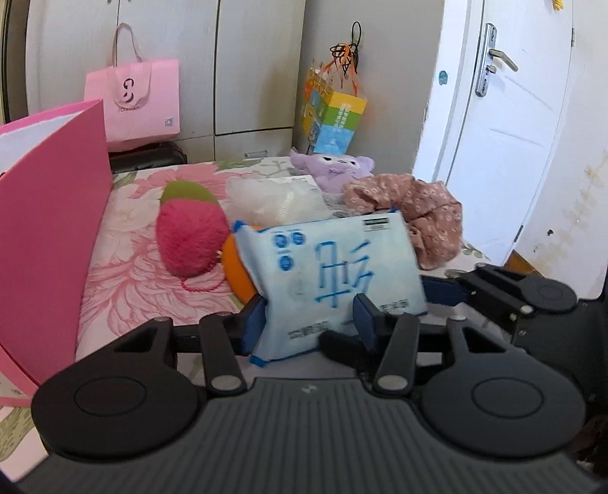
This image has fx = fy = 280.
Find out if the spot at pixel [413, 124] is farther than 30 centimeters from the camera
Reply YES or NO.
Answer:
YES
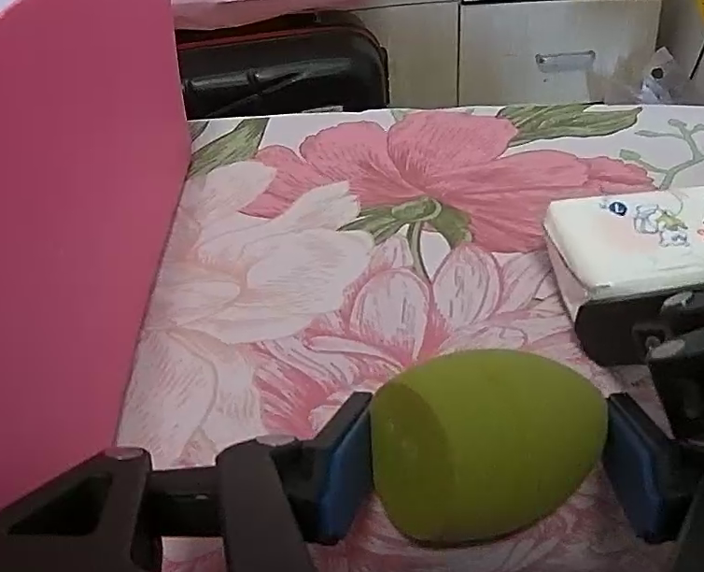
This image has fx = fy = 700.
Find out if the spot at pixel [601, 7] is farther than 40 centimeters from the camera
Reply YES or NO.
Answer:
YES
